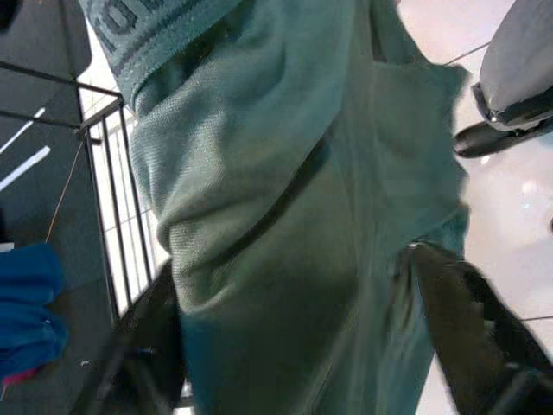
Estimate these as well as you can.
<question>How far does the camera sit from the green cloth at [285, 217]?</question>
<answer>3.2 inches.</answer>
